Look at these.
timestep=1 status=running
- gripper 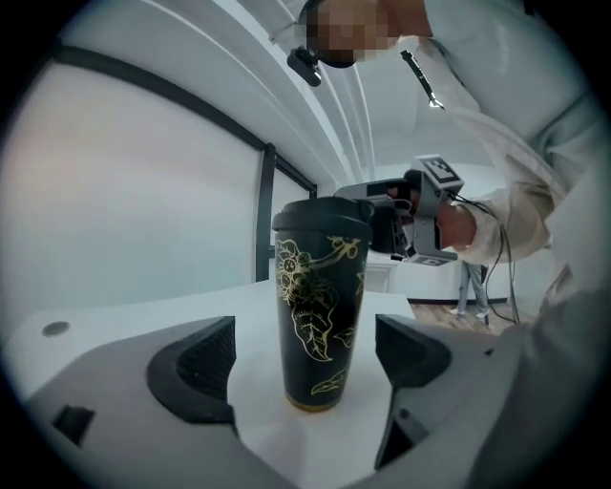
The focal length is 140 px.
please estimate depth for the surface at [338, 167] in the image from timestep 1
187.5 cm
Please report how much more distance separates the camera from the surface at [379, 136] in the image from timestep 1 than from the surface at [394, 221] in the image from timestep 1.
221.5 cm
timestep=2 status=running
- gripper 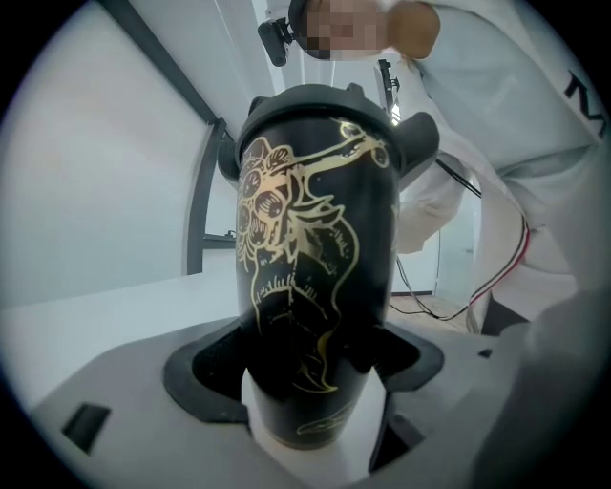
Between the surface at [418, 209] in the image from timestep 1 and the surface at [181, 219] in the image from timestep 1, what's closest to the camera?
the surface at [418, 209] in the image from timestep 1
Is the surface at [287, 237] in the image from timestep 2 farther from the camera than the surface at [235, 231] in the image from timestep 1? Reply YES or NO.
NO
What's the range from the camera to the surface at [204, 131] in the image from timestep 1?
65.2 cm
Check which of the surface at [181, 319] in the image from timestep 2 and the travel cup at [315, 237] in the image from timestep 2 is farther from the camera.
the surface at [181, 319] in the image from timestep 2
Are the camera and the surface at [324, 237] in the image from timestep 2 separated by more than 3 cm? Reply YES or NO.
YES
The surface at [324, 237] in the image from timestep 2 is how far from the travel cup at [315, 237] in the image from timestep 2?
0.5 cm
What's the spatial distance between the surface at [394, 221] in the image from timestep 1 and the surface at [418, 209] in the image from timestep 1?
4.5 cm
